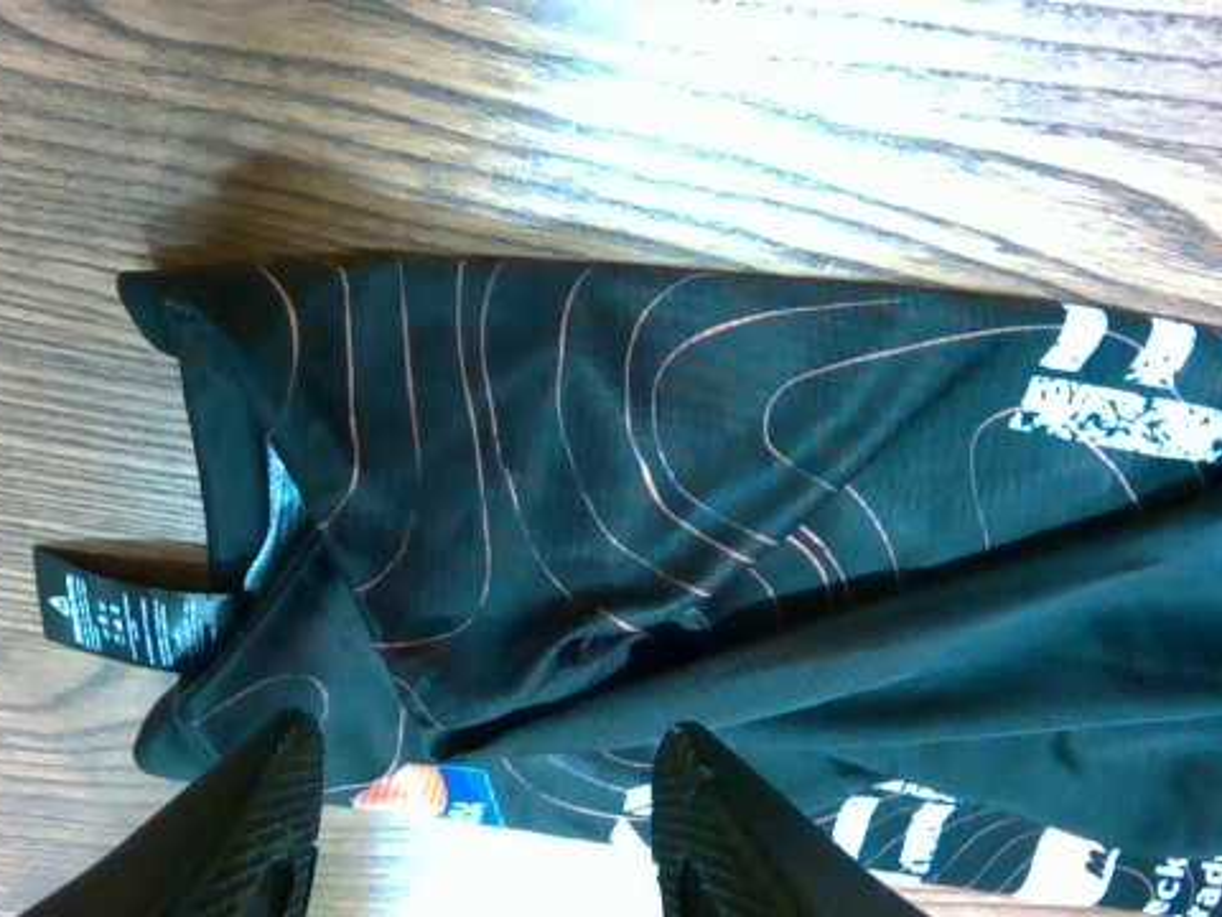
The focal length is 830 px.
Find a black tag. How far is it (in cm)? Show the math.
Position in the image: (143, 625)
Endpoints: (38, 593), (216, 638)
Size in pixels = sqrt((216 - 38)**2 + (638 - 593)**2) = 184 px
Real size ~ 4.4 cm
Distance = focal length * real size / size in pixels = 830 * 4.4 / 184 = 19.8 cm
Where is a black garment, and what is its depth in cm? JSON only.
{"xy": [787, 510], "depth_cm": 17.3}
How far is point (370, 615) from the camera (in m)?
0.177
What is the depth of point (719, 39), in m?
0.137
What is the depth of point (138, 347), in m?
0.166
